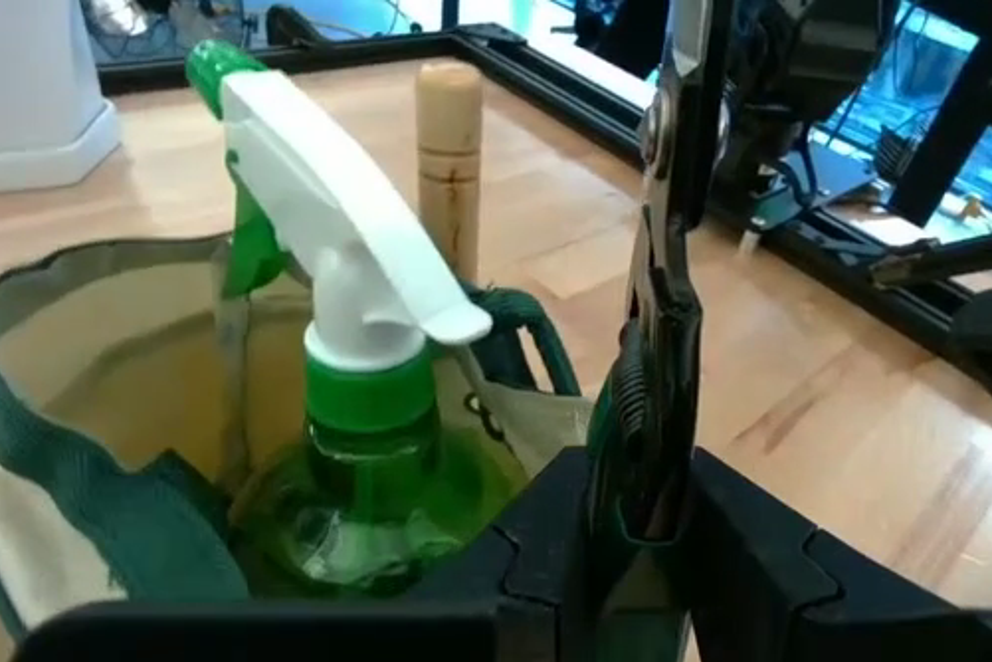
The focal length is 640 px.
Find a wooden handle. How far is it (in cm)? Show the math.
Position in the image: (448, 167)
Endpoints: (418, 171), (480, 171)
Apparent size = 480 - 418 = 62 px
Actual size ≈ 1.7 cm
Depth = focal length × actual size / apparent size = 640 × 1.7 / 62 = 17.5 cm
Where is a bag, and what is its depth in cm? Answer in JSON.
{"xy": [70, 337], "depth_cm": 18.0}
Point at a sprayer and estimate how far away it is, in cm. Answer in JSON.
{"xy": [337, 337], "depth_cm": 16.4}
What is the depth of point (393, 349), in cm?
16.7
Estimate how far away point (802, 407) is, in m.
0.383
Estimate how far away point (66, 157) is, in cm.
40.0
